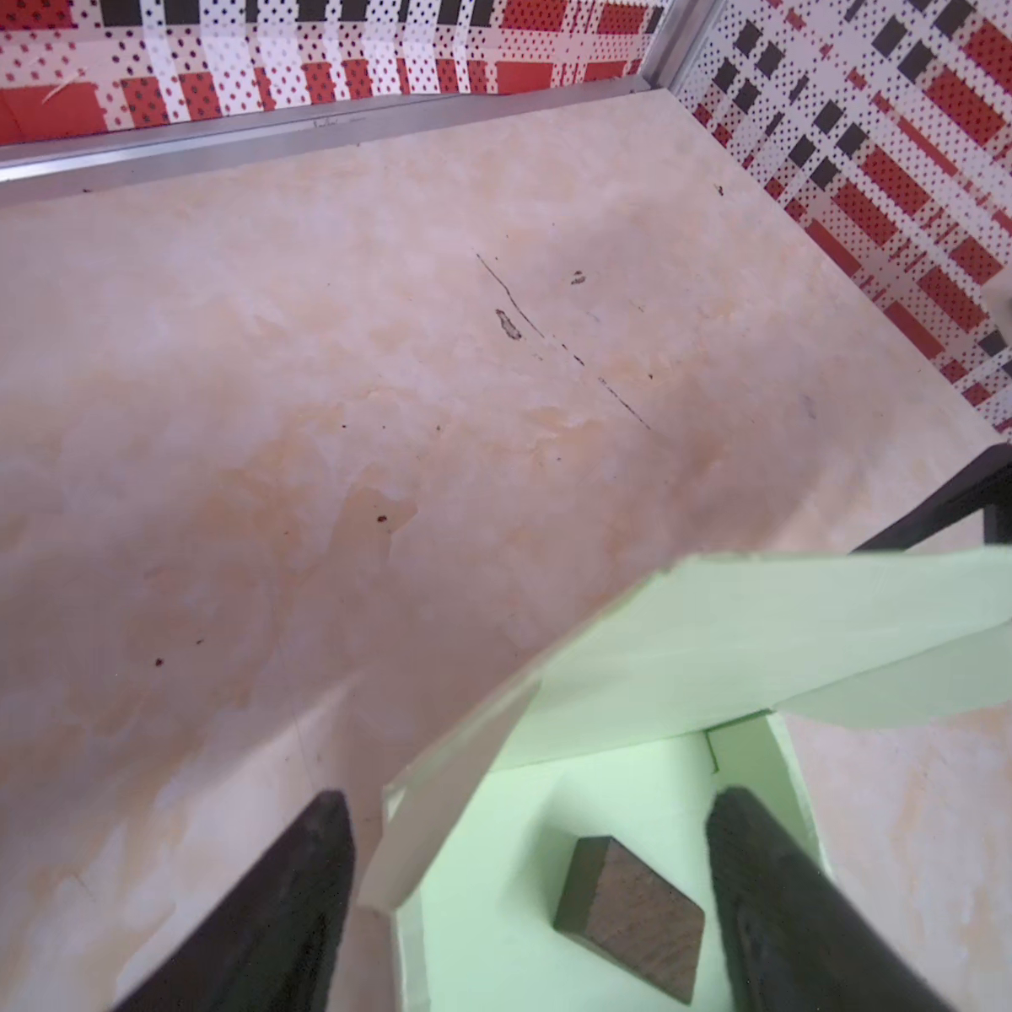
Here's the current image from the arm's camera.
the small dark brown block major axis length: 55 mm
the small dark brown block camera range: 203 mm
